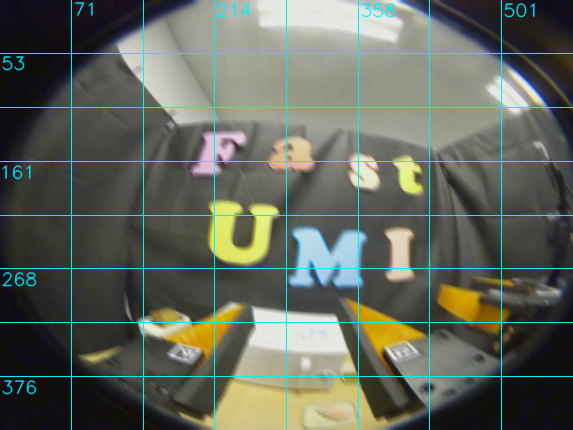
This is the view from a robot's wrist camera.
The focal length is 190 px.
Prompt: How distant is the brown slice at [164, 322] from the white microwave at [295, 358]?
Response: About 0.498 metres.

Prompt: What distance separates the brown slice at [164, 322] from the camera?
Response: 0.492 metres.

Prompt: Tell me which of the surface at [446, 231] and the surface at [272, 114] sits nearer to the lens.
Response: The surface at [446, 231] is closest.

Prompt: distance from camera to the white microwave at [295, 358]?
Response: The white microwave at [295, 358] sits about 0.375 metres away.

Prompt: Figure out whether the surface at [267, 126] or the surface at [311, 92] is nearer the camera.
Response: The closer one is the surface at [267, 126].

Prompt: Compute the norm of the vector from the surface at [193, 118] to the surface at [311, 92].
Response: approx 1.637 metres

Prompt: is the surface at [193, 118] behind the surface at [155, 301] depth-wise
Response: yes

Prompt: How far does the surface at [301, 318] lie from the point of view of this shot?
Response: Roughly 0.612 metres from the viewpoint.

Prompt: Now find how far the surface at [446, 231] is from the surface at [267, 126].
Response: That's roughly 1.345 metres.

